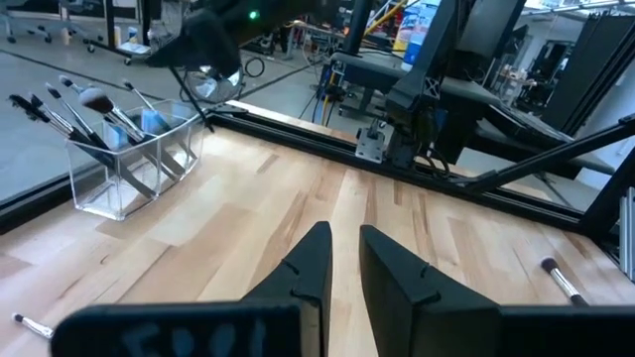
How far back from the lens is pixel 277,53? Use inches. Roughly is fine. 189 inches
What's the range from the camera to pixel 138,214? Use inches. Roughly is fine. 14 inches
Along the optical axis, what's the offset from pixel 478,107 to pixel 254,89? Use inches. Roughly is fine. 111 inches
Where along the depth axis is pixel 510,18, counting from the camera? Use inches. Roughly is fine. 27 inches
